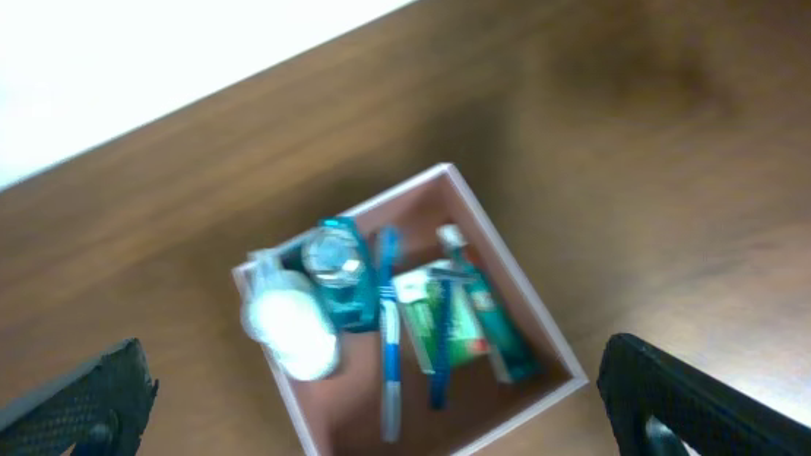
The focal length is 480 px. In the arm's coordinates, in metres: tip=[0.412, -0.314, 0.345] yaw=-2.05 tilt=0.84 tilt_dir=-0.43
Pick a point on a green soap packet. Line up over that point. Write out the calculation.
Green soap packet: at (414, 282)
Spot straight below the gripper: (396, 377)
Gap right in the image ≈ 0.016 m
Gap up in the image ≈ 0.079 m
Image right, in the arm's axes = (cos(yaw), sin(yaw)) = (cos(-2.05), sin(-2.05)) = (-0.461, -0.887)
Image up, in the arm's axes = (-sin(yaw), cos(yaw)) = (0.887, -0.461)
Move = gap right × image right + gap up × image up = 0.016 × (-0.461, -0.887) + 0.079 × (0.887, -0.461) = (0.063, -0.051) m
New position = tip + move = (0.412, -0.314) + (0.063, -0.051) = (0.475, -0.365) m
Distance to move = √(0.063² + (-0.051)²) = 0.081 m
Lined up before the move (within 0.02 m)? 0.081 ≥ 0.02, so no
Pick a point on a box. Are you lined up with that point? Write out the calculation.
Box: at (332, 405)
Spot straight below the gripper: (396, 377)
Gap right in the image ≈ -0.056 m
Gap up in the image ≈ -0.024 m
Image right, in the arm's axes = (cos(yaw), sin(yaw)) = (cos(-2.05), sin(-2.05)) = (-0.461, -0.887)
Image up, in the arm's axes = (-sin(yaw), cos(yaw)) = (0.887, -0.461)
Move = gap right × image right + gap up × image up = -0.056 × (-0.461, -0.887) + (-0.024) × (0.887, -0.461) = (0.005, 0.061) m
New position = tip + move = (0.412, -0.314) + (0.005, 0.061) = (0.417, -0.253) m
Distance to move = √(0.005² + 0.061²) = 0.061 m
Lined up (within 0.02 m)? 0.061 ≥ 0.02, so no
